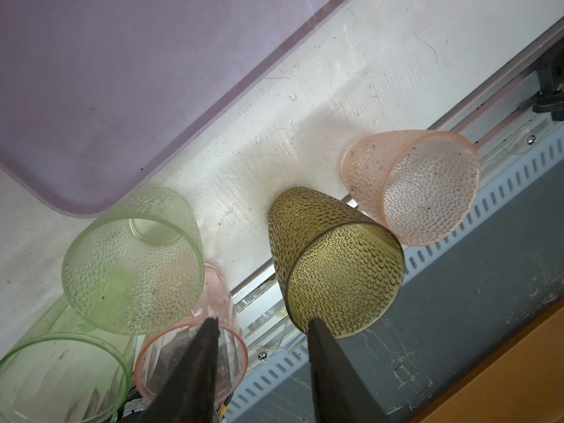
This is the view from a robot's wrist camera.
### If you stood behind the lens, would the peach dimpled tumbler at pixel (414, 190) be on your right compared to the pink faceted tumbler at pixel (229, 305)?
yes

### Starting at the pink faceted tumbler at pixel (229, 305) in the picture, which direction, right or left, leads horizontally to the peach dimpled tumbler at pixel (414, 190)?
right

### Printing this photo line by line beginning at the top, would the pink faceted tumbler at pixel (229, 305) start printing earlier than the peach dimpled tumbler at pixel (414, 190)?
no

